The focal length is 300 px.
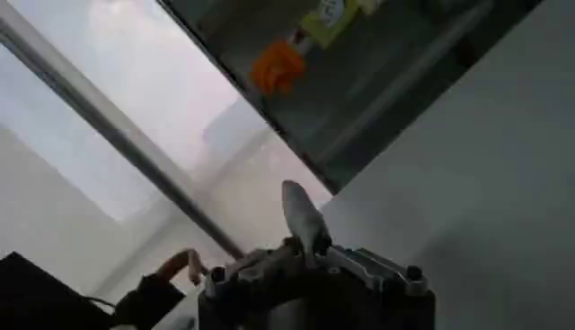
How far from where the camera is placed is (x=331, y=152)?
1.14 meters

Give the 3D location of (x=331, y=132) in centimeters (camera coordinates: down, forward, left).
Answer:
(-16.2, 131.9, -18.9)

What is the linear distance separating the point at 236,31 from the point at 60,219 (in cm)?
148.1

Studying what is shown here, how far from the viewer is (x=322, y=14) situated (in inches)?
41.88

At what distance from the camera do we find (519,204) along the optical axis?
294mm

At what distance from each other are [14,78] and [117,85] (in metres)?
0.51

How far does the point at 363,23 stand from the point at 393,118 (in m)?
0.49

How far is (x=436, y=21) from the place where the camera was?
141.8cm

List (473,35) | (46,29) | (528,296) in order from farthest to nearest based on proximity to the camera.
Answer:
1. (46,29)
2. (473,35)
3. (528,296)

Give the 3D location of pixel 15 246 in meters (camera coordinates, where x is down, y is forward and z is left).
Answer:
(0.454, 1.723, 1.595)

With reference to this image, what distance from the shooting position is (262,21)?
1416mm

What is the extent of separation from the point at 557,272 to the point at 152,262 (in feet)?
6.50

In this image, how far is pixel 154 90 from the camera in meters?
1.60

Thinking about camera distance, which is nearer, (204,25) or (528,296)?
(528,296)

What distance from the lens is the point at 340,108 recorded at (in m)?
1.49

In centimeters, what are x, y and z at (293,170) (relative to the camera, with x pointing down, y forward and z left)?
(1.2, 173.2, -2.8)

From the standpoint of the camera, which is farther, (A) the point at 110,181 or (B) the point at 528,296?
(A) the point at 110,181

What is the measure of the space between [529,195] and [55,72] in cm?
201.3

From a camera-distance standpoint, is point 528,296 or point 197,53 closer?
point 528,296

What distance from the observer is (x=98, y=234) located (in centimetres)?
176.4

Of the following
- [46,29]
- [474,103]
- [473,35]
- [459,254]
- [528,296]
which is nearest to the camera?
[528,296]

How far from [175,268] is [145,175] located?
0.56 meters

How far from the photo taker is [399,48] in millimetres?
1478
